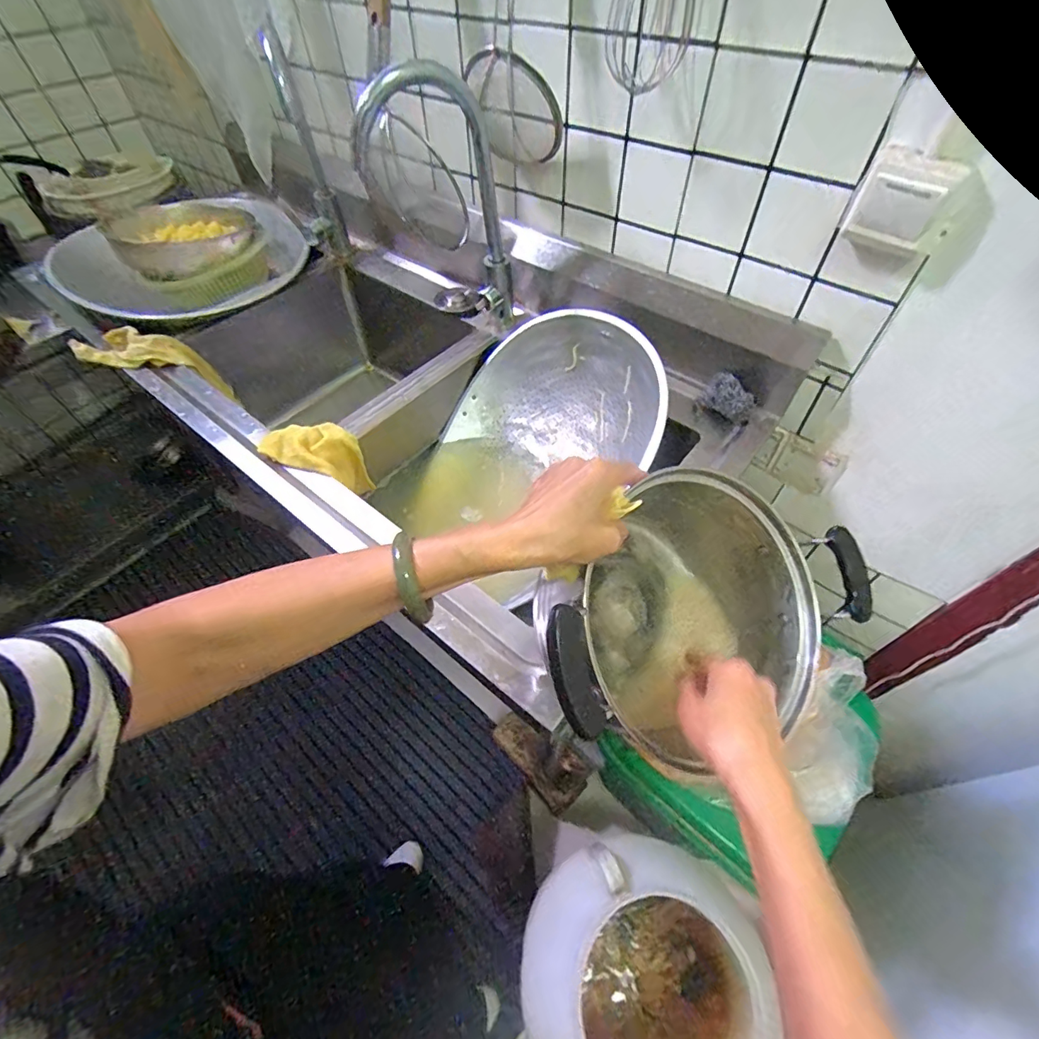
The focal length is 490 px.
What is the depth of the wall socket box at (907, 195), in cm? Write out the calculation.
Edge pixels: (932, 157), (883, 255)
Real size ≈ 11.6 cm
Apparent size = √((932 − 883)² + (255 − 157)²) = 110 px
Depth = focal length × real size ÷ apparent size = 490 × 11.6 ÷ 110 = 51.7 cm
